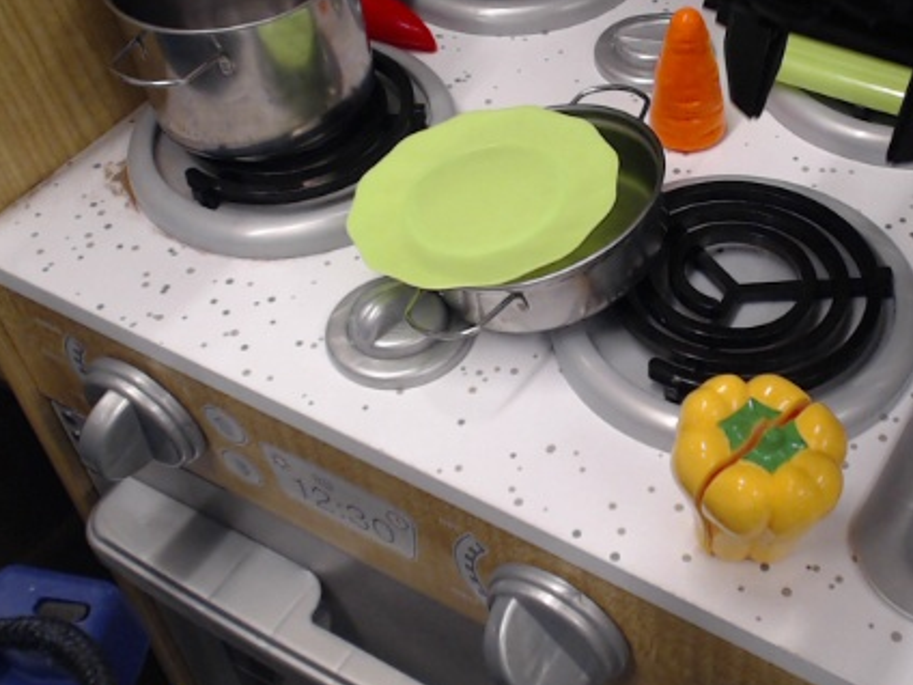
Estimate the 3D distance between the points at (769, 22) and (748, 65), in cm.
2.0
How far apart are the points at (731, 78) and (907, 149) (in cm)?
6.3
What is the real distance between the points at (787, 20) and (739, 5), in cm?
2.0
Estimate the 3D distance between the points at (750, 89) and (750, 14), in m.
0.04
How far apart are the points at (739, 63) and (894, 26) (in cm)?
5.2
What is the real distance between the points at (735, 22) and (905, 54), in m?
0.06
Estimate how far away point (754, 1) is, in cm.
40.8
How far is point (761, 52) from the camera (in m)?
0.42
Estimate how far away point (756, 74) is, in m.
0.43
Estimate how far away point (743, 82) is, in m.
0.44
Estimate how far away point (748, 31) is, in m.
0.42
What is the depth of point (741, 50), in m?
0.42
